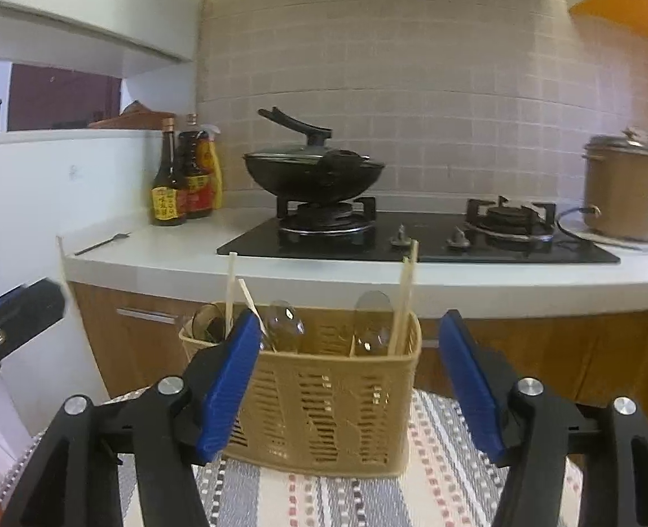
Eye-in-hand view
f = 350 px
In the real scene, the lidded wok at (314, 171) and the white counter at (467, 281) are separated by 33 cm, point to point.
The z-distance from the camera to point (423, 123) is 91 cm.
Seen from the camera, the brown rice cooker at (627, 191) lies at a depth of 55 cm.
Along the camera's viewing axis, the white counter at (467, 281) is 44 cm out.
